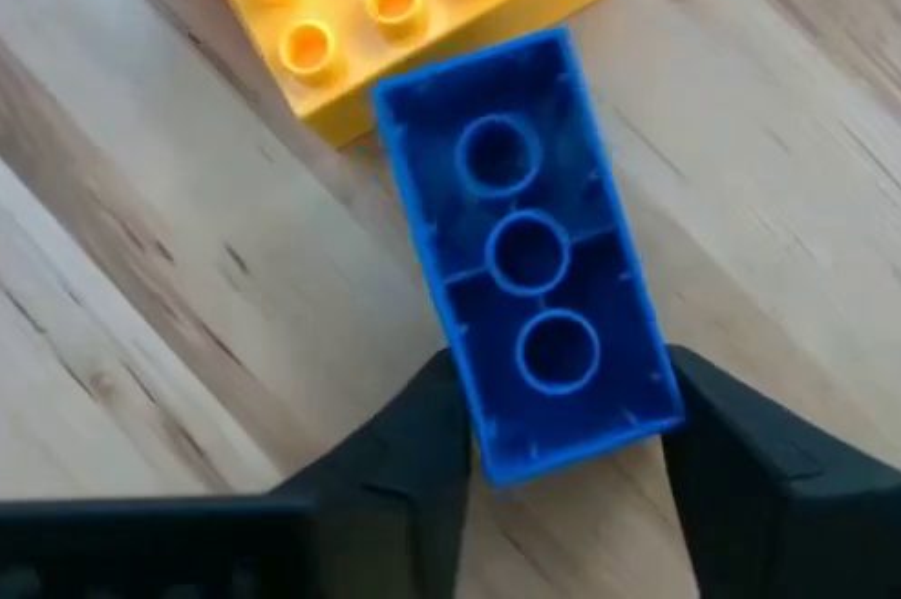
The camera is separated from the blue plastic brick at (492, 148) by 3.4 in.
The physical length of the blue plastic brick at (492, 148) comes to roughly 2.2 in.
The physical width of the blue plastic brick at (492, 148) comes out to 1.1 in.
